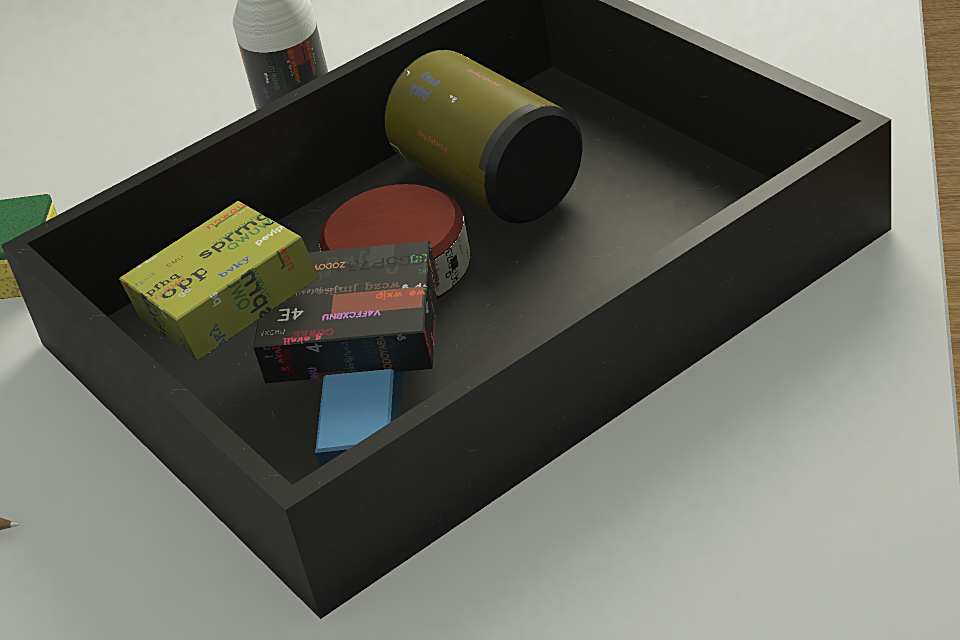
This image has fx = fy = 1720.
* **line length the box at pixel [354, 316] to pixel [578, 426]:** 0.132 m
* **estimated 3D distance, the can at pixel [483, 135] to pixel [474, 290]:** 0.090 m
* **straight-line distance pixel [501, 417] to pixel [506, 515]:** 0.052 m
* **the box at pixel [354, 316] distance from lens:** 0.906 m
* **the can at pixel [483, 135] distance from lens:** 0.994 m
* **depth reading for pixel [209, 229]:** 0.937 m
